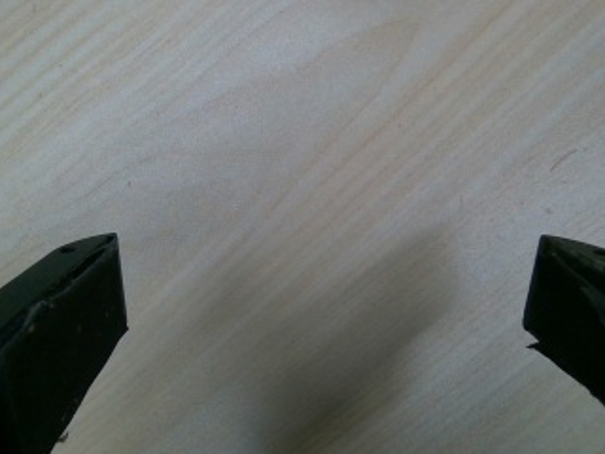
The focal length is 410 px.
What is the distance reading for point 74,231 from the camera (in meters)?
0.123

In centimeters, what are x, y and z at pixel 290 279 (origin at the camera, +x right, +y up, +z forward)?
(-0.4, -1.6, 12.3)

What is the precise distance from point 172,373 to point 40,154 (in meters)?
0.079

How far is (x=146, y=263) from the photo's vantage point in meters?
0.123

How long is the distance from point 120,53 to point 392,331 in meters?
0.118

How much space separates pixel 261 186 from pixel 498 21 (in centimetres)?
8.5

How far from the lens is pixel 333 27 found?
0.404 ft

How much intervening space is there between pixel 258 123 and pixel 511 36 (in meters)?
0.079

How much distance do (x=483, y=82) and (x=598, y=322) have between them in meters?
0.079

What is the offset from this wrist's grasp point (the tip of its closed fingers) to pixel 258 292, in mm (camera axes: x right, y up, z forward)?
(-19, -12, 9)

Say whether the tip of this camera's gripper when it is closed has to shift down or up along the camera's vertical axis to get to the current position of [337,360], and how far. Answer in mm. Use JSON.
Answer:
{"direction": "down", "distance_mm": 32}

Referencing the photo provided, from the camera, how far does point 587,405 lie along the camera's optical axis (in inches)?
4.79

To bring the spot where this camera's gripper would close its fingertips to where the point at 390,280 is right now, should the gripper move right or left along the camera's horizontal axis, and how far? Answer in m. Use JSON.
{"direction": "right", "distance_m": 0.021}

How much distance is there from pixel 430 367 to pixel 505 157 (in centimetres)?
6.6

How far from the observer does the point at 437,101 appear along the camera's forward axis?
0.123 m

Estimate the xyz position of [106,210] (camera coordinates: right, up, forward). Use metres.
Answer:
(-0.060, 0.005, 0.123)

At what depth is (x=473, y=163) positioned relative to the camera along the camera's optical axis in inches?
4.82

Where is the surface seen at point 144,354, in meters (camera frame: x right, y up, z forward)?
(-0.048, -0.039, 0.123)

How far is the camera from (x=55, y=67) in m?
0.124

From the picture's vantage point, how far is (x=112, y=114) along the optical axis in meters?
0.123

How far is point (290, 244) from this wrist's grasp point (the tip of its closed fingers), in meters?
0.013

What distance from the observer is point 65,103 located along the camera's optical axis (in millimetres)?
124
